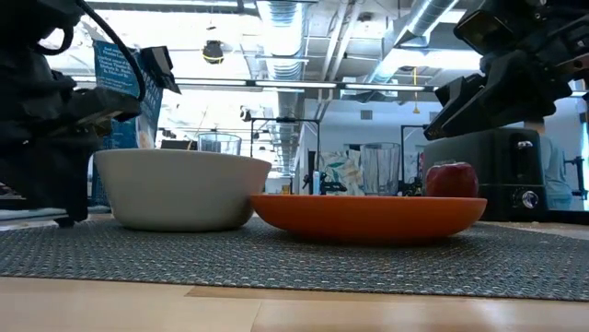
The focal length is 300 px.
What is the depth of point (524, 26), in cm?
25.9
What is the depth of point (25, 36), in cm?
24.6
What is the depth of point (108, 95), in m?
0.247
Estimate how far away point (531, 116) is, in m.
0.242
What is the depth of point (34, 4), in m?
0.218
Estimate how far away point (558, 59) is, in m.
0.232
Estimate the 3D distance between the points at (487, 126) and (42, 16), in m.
0.364
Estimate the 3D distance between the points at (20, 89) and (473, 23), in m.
0.407
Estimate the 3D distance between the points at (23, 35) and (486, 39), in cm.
40.6
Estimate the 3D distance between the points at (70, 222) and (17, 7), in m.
0.182
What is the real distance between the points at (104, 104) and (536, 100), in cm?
34.6
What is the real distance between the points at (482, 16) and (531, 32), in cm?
4.2
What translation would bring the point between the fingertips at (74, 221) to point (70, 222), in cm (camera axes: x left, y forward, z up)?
0.4, 0.0, -0.1
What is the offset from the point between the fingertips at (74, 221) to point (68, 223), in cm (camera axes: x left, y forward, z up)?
0.4, -0.2, -0.1
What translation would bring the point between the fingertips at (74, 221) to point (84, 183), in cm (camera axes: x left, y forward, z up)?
-0.6, 0.5, 3.6
